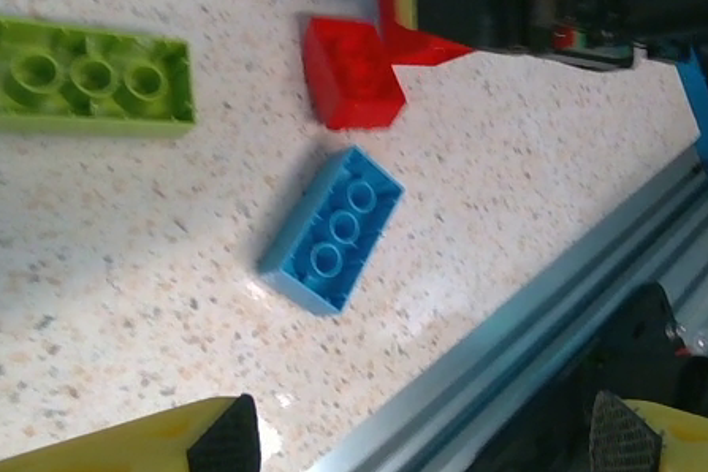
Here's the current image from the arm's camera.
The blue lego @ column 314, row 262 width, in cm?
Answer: Close to 4cm.
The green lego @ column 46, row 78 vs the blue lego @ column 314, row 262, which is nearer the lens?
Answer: The green lego, it seems.
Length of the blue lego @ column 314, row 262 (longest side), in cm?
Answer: 7cm.
